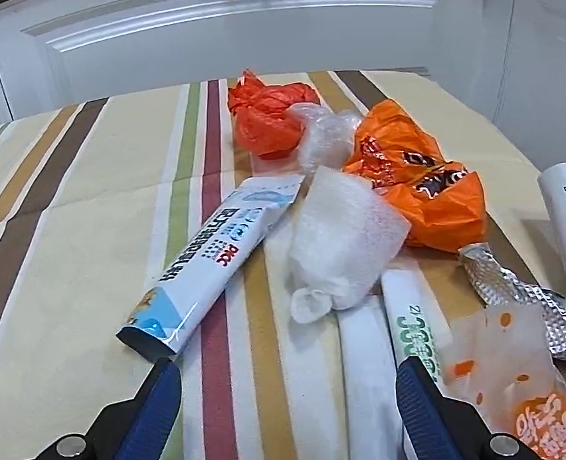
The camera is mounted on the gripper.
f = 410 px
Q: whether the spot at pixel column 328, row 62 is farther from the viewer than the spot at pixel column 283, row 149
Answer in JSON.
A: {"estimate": true}
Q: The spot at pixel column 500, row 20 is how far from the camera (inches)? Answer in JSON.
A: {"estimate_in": 23.6}
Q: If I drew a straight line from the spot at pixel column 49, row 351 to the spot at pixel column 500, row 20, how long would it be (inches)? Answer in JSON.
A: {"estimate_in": 31.4}
